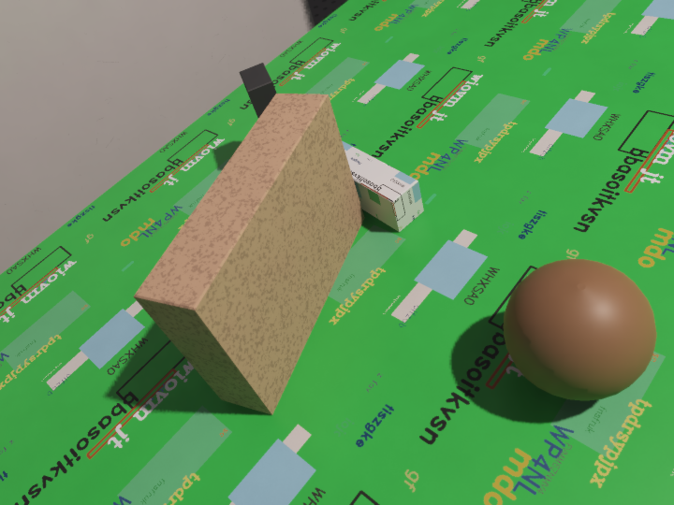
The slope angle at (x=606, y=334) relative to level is 37 deg.
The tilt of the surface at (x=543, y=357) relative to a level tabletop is 63 deg.
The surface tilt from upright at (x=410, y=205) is 0 deg.
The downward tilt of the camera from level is 47 deg.
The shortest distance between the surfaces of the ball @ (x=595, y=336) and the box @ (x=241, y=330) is 11.3 centimetres.
